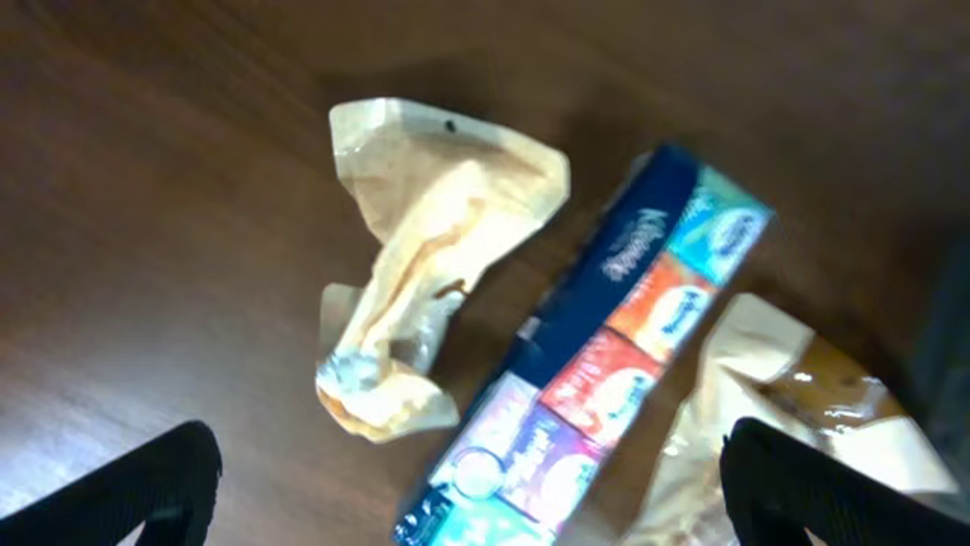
In inches, how far is the beige snack packet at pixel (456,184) from the fingertips along x, y and z, given camera axes x right, y down, z forward? Positive values mean it lies in that axis's positive direction from the fingertips. [-0.6, -3.2, 6.4]
Report the 3D vector pointing from the gripper's fingertips to the multicolour tissue pack. Axes: x right, y down, z forward. Units: inches. [2.5, -0.1, 6.6]
